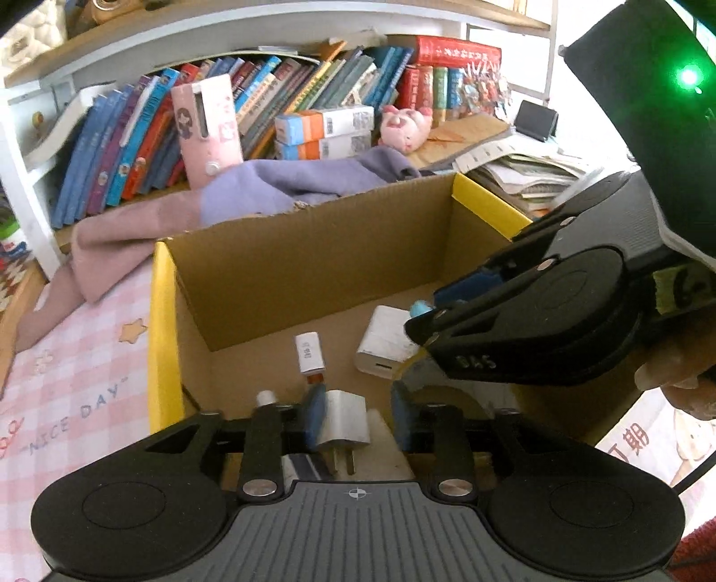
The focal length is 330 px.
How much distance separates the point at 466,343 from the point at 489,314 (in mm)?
13

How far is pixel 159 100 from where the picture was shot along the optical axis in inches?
14.00

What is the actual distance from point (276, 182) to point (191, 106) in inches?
6.29

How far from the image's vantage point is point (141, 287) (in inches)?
13.37

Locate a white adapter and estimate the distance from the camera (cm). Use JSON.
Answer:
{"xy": [385, 345], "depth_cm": 24.6}

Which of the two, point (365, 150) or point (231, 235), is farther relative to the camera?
point (365, 150)

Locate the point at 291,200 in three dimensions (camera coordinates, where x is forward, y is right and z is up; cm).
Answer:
(42.2, -9.1, 14.5)

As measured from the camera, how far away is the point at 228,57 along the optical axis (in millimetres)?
363

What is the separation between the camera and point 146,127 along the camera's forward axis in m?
0.372

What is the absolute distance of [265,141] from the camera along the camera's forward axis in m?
0.461

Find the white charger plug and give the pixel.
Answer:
[345, 423]

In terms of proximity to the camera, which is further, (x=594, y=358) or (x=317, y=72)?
(x=317, y=72)

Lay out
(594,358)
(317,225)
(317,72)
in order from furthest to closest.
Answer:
(317,72) → (317,225) → (594,358)

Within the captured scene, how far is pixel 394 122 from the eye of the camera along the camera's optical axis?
1.478 ft

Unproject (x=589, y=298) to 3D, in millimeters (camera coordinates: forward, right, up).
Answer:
(70, 58, 3)

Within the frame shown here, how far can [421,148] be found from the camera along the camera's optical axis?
0.497m

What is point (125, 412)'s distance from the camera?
22.6 cm

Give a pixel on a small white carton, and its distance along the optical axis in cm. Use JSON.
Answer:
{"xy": [309, 354], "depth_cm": 20.4}

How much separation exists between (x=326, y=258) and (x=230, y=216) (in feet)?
0.615

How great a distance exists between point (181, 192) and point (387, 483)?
1.372 ft
